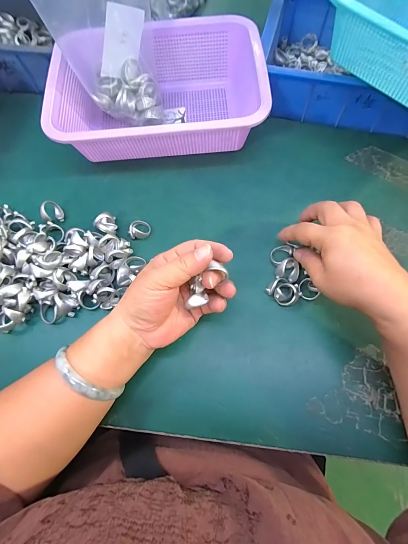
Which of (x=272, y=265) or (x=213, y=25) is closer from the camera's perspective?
(x=272, y=265)

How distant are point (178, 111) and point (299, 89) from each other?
0.170 m

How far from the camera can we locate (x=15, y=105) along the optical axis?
1.422ft

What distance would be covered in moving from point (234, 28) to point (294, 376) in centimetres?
44.4

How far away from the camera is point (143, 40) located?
35.8 centimetres

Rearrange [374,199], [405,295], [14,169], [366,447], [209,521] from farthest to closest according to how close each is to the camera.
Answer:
[14,169]
[374,199]
[366,447]
[405,295]
[209,521]

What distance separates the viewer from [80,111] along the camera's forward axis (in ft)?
1.262

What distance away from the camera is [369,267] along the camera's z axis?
0.747 feet

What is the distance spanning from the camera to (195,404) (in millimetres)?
279

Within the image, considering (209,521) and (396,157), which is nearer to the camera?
(209,521)

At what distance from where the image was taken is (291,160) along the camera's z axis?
1.230 feet

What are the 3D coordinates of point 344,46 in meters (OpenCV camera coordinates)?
(0.152, -0.245, 0.302)

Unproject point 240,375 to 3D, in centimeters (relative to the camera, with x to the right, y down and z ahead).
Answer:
(3.7, 10.6, 28.5)

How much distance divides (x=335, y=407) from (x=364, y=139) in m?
0.345

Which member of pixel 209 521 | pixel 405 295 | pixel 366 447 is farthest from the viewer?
pixel 366 447

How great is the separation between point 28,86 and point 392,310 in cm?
56.1

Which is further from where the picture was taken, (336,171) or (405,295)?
(336,171)

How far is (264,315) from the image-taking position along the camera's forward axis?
0.305m

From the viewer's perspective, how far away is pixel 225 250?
0.245m

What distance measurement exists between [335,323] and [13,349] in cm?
35.4

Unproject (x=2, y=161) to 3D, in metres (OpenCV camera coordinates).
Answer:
(-0.286, -0.156, 0.395)

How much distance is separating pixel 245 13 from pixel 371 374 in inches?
23.71

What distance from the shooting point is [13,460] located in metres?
0.214
